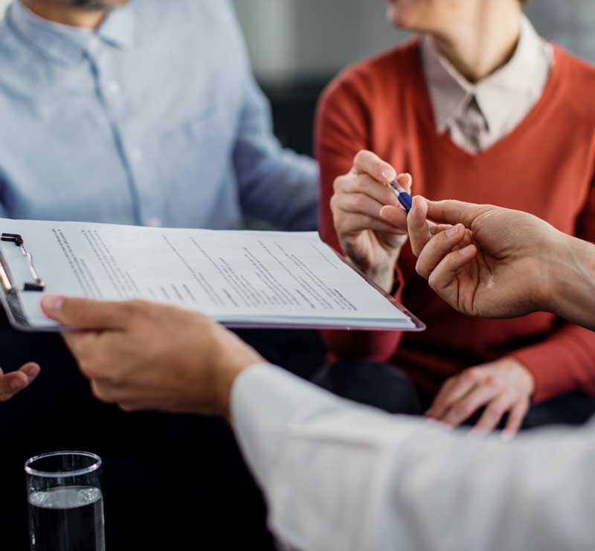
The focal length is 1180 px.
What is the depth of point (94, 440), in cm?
161.5
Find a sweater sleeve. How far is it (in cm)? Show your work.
Pixel: (333, 164)
Opposite edges: (335, 82), (362, 358)
Span in the image = √((362 - 335)² + (358 - 82)²) = 277 px
Real span ≈ 35.2 cm
Depth = focal length × real span / span in the image = 1180 × 35.2 / 277 = 149.9 cm
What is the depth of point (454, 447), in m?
0.873
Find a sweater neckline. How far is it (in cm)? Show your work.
Pixel: (506, 139)
Opposite edges: (423, 123), (555, 96)
Span in the image = √((555 - 423)² + (123 - 96)²) = 135 px
Real span ≈ 16.8 cm
Depth = focal length × real span / span in the image = 1180 × 16.8 / 135 = 146.8 cm
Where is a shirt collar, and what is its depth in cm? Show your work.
Pixel: (489, 88)
Opposite edges: (431, 97), (550, 61)
Span in the image = √((550 - 431)² + (97 - 61)²) = 124 px
Real span ≈ 15.6 cm
Depth = focal length × real span / span in the image = 1180 × 15.6 / 124 = 148.5 cm
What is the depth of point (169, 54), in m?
1.764
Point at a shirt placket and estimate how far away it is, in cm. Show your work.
Pixel: (117, 125)
Opposite edges: (94, 40), (145, 223)
Span in the image = √((145 - 94)² + (223 - 40)²) = 190 px
Real span ≈ 26.9 cm
Depth = focal length × real span / span in the image = 1180 × 26.9 / 190 = 167.1 cm
